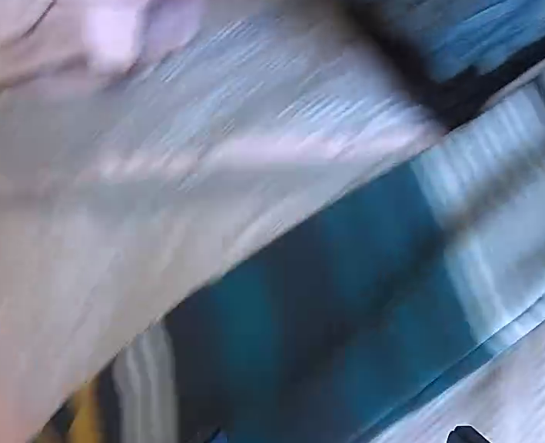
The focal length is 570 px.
Question: whats closer to the camera point (x=43, y=355) or point (x=437, y=433)
Answer: Point (x=437, y=433).

Question: I need to know which is nearer the camera, point (x=203, y=134) or point (x=26, y=204).
Answer: Point (x=203, y=134).

Question: what depth is point (x=533, y=301) at
Answer: 19.1 cm.

Question: Let me know the depth of point (x=247, y=149).
Answer: 38.6 cm.

Question: Guess how far point (x=436, y=112) is from the lens.
Answer: 28.5 cm.

